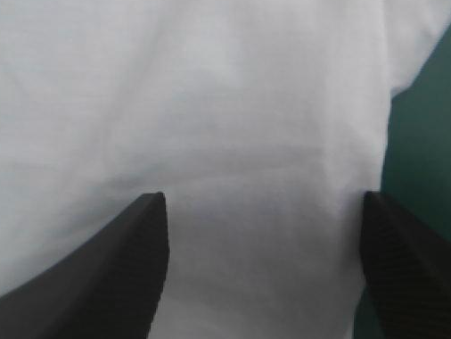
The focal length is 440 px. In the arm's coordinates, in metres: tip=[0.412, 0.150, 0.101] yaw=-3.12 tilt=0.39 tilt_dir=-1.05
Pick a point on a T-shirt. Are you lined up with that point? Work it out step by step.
T-shirt: pixel (217, 62)
Where the gripper would land: (266, 217)
Offset right in the picture ≈ -0.016 m
Offset up in the picture ≈ 0.045 m
Picture right, in the arm's axes = (cos(yaw), sin(yaw)) = (cos(-3.12), sin(-3.12)) = (-1.000, -0.022)
Picture up, in the arm's axes = (-sin(yaw), cos(yaw)) = (0.022, -1.000)
Move = offset right × picture right + offset up × picture up = -0.016 × (-1.000, -0.022) + 0.045 × (0.022, -1.000) = (0.017, -0.045) m
Target = tip + move = (0.412, 0.150) + (0.017, -0.045) = (0.429, 0.105) m
Distance to move = √(0.017² + (-0.045)²) = 0.048 m
Lined up (within 0.02 m)? 0.048 ≥ 0.02, so no
